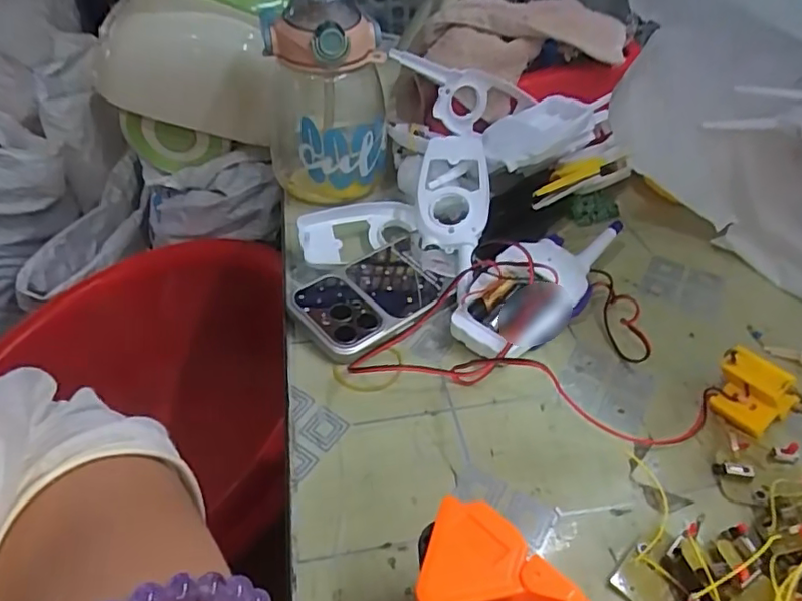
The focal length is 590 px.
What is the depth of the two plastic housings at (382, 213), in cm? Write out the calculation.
Edges: (297, 220), (488, 220)
True size: about 15.7 cm
Apparent size = 488 - 297 = 191 px
Depth = focal length * true size / apparent size = 590 * 15.7 / 191 = 48.5 cm
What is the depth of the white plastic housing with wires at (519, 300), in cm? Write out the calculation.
Edges: (481, 356), (618, 219)
True size: about 14.0 cm
Apparent size = sqrt((618 - 481)^2 + (356 - 219)^2) = 194 px
Depth = focal length * true size / apparent size = 590 * 14.0 / 194 = 42.6 cm
